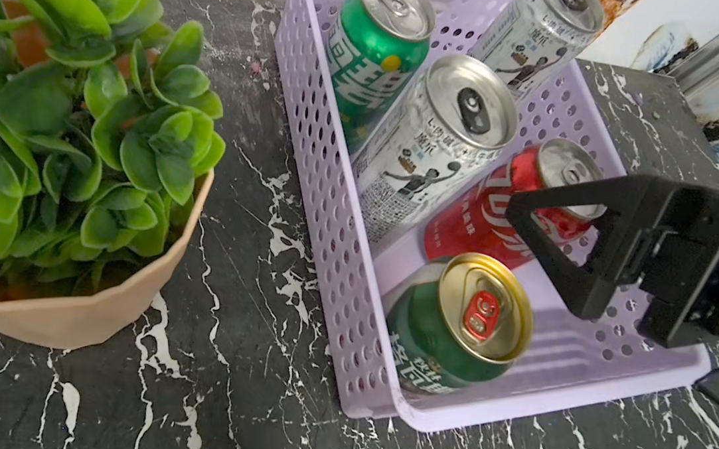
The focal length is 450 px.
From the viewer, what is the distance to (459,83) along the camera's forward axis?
0.830 ft

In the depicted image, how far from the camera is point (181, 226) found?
0.188 metres

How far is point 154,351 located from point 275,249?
0.112 m

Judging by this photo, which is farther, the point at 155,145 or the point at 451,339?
the point at 451,339

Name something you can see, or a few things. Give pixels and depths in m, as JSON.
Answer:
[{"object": "potted green plant", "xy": [21, 123], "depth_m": 0.132}, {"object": "dark green can", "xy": [448, 329], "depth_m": 0.222}, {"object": "light green can", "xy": [378, 45], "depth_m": 0.305}, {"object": "slim silver-white can", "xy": [427, 148], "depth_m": 0.243}, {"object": "red can", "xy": [489, 211], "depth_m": 0.326}]

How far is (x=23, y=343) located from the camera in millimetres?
221

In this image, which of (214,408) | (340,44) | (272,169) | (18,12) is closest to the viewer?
(18,12)

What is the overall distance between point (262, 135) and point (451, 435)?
260 millimetres

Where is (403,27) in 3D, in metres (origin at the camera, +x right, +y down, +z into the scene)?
(0.024, -0.115, 0.310)

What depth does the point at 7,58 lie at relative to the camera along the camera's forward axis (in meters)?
0.135

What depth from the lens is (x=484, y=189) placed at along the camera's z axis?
1.089 ft

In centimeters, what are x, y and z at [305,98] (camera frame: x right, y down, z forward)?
(-4.5, -8.9, 35.1)

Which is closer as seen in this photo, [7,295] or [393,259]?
[7,295]

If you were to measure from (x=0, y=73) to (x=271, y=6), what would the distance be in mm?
343

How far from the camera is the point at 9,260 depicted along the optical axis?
0.151 m

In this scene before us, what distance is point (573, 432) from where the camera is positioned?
1.243 ft

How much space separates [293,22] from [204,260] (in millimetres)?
195

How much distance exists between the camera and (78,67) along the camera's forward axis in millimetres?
138
